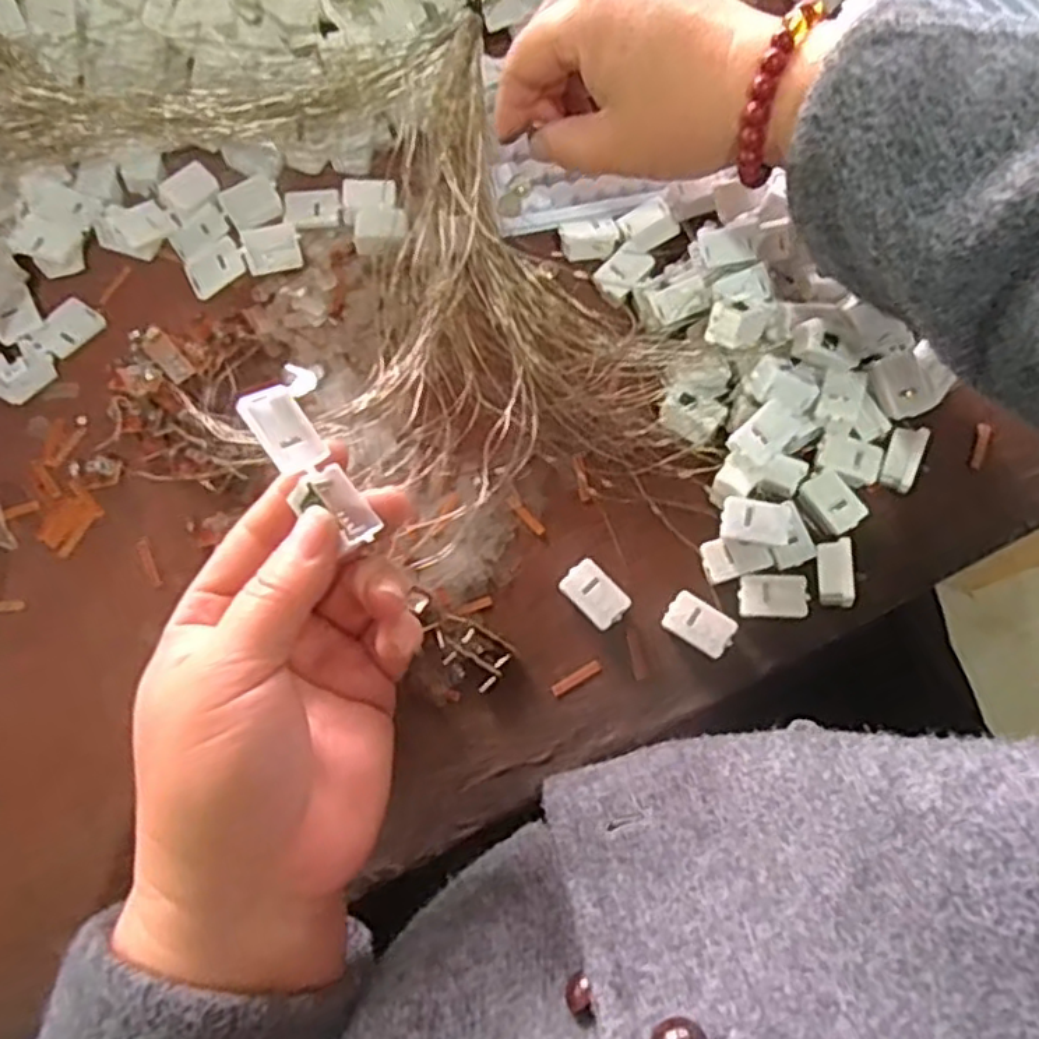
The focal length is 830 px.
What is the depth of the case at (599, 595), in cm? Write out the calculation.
Edges: (569, 569), (621, 621)
Real span ≈ 3.0 cm
Span in the image = √((621 − 569)² + (621 − 569)²) = 74 px
Depth = focal length × real span / span in the image = 830 × 3.0 / 74 = 33.6 cm
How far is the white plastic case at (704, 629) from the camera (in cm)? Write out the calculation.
Edges: (668, 605), (731, 645)
Real span ≈ 3.1 cm
Span in the image = √((731 − 668)² + (645 − 605)²) = 75 px
Depth = focal length × real span / span in the image = 830 × 3.1 / 75 = 34.3 cm
